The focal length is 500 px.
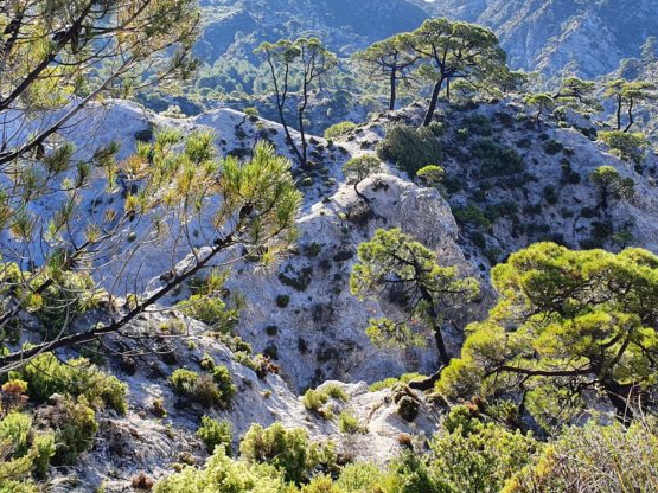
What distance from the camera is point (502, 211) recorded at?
35.7m

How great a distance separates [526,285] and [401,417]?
5583 millimetres

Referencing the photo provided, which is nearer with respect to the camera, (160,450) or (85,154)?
(85,154)

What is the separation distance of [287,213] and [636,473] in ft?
9.64

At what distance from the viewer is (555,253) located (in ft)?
41.4

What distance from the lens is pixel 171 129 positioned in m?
4.74

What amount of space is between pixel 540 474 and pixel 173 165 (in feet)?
13.1

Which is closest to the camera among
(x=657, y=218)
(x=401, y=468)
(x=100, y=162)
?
(x=100, y=162)

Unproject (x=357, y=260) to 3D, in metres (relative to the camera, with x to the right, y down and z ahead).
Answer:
(1.73, 0.73, 27.35)

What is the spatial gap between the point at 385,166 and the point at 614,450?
111 feet

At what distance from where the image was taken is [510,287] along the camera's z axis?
13.1 meters

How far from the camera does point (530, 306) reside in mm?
12945

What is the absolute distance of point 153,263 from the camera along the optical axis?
91.0ft

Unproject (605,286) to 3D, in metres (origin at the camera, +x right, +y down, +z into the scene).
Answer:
(6.99, 1.01, 11.67)

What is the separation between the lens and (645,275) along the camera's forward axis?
35.3 feet

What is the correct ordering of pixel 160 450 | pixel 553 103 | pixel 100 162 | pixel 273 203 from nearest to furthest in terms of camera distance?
pixel 273 203, pixel 100 162, pixel 160 450, pixel 553 103

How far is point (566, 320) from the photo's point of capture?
11246mm

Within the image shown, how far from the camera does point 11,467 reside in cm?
673

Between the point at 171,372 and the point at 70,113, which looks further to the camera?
the point at 171,372

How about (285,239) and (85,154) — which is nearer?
(285,239)

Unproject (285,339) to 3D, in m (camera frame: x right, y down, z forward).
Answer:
(-1.87, 4.46, 25.03)

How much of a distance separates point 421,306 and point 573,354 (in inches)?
285

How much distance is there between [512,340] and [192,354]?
344 inches
